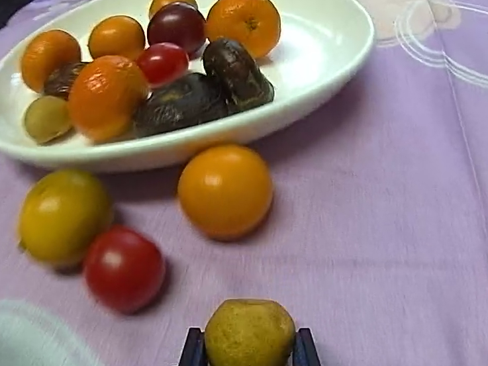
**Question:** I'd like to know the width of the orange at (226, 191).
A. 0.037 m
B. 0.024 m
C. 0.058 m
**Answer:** A

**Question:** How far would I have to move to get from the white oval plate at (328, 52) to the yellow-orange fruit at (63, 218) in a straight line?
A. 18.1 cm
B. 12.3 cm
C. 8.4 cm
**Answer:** A

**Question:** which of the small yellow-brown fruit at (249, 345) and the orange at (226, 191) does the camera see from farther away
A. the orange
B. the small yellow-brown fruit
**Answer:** A

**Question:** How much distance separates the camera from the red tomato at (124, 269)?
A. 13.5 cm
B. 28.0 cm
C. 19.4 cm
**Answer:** A

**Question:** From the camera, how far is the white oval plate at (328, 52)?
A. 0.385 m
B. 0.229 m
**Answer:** B

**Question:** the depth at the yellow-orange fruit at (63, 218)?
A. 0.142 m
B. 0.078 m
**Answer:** A

